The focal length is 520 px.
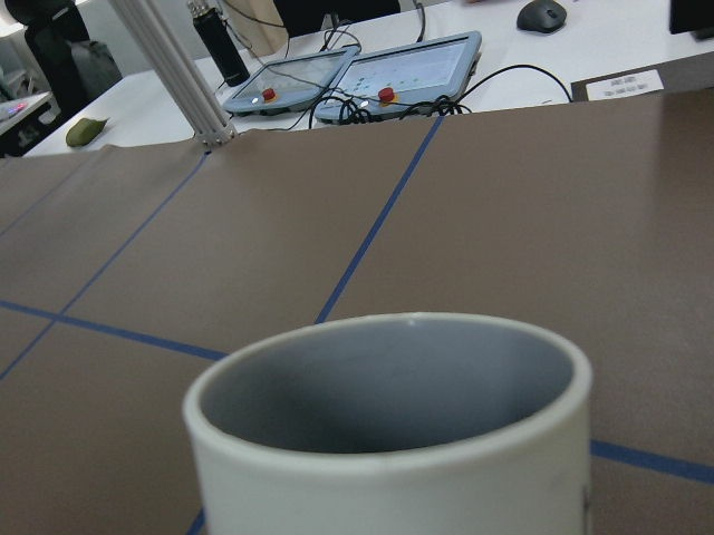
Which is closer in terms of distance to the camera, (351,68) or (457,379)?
(457,379)

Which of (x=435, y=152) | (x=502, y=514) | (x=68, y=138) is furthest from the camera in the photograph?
(x=68, y=138)

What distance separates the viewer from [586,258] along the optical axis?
425mm

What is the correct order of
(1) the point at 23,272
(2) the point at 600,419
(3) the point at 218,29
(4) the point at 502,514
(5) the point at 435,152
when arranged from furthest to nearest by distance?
(3) the point at 218,29
(1) the point at 23,272
(5) the point at 435,152
(2) the point at 600,419
(4) the point at 502,514

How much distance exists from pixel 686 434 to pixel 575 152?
30.9cm

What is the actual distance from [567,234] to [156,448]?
1.324 feet

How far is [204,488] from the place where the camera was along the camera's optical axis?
10.6 cm

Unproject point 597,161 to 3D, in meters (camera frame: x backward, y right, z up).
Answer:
(-0.502, 0.233, 0.102)

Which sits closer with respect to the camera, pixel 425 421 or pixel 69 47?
pixel 425 421

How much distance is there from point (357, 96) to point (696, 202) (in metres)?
0.684

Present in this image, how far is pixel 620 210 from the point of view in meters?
0.448

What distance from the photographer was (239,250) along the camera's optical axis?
625 mm

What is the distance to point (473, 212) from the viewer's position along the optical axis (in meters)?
0.516

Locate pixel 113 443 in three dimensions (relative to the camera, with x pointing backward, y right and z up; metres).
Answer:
(-0.472, -0.225, -0.163)

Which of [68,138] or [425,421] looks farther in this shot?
[68,138]

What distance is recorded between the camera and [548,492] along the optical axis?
3.71 inches

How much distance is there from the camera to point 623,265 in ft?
1.330

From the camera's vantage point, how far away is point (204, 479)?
10.5cm

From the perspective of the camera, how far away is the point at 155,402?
0.489 meters

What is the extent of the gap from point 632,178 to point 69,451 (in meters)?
0.579

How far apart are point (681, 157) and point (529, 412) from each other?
0.434 meters

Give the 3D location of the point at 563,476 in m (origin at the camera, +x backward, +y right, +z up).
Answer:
(-0.098, 0.039, -0.040)

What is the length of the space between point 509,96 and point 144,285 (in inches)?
24.73
